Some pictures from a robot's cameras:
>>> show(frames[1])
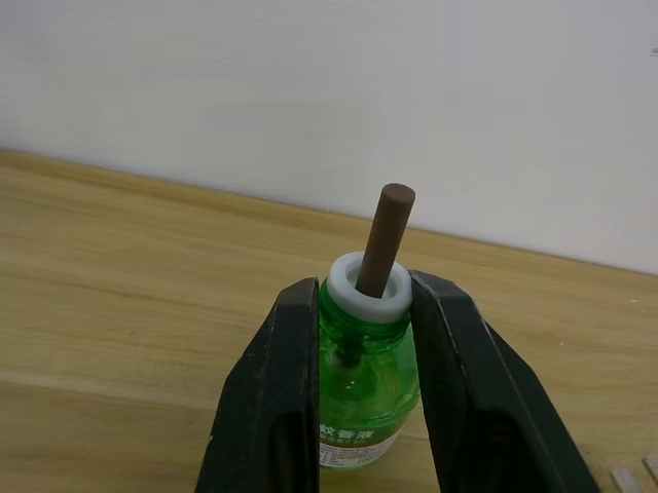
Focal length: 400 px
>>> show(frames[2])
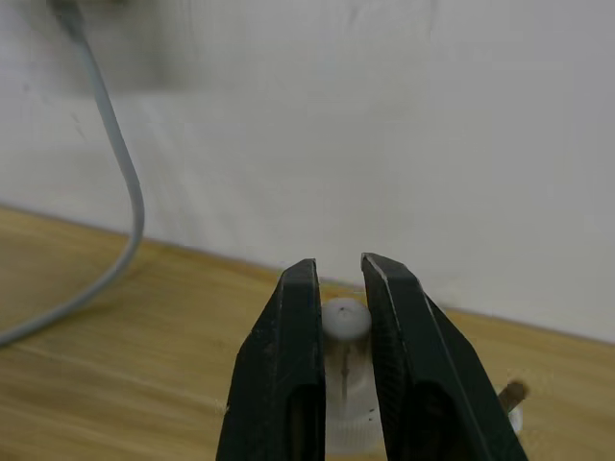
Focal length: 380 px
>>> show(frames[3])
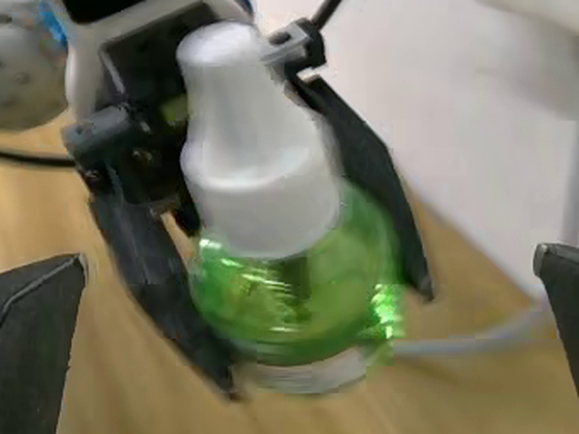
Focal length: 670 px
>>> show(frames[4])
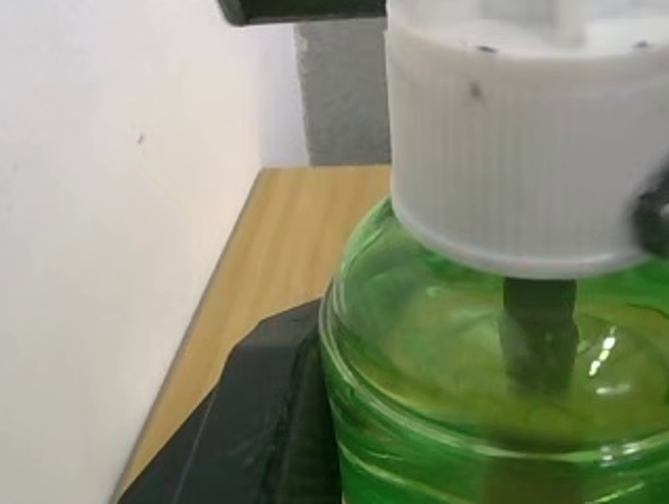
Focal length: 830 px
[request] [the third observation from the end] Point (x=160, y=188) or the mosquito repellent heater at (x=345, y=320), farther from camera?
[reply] point (x=160, y=188)
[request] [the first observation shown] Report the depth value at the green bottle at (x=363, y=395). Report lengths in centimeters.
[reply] 9.6
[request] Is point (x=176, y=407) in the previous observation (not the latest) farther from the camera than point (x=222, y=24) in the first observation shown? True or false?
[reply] true
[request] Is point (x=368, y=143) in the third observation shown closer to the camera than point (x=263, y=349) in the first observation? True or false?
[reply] false
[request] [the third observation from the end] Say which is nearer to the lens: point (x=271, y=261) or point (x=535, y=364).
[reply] point (x=535, y=364)
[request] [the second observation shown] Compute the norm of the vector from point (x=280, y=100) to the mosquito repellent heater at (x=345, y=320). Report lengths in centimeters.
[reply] 17.0
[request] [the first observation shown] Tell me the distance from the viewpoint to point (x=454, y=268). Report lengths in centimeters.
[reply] 20.6
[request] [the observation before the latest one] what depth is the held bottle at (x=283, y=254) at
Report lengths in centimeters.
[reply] 13.7
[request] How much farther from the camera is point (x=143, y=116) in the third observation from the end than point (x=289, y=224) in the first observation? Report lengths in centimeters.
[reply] 4.0
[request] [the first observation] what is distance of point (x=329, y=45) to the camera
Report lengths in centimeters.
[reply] 17.3
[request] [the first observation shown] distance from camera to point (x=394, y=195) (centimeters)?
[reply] 8.0
